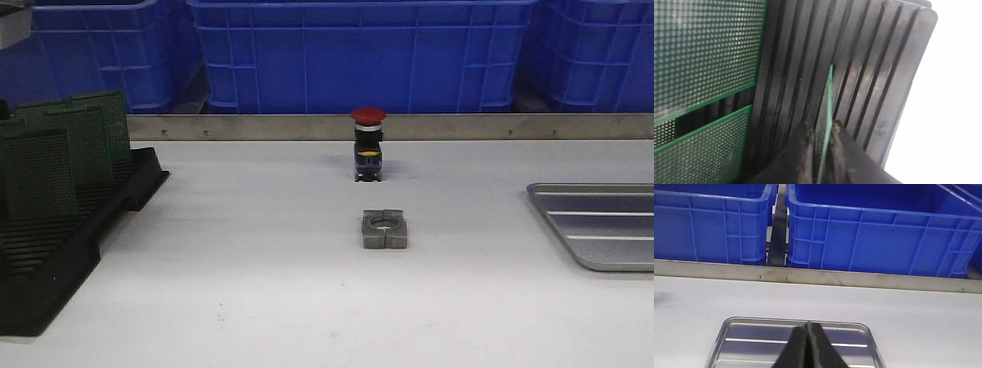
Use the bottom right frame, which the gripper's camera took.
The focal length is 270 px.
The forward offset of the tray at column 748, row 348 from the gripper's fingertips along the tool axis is 233mm.
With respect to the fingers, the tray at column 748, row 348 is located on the left.
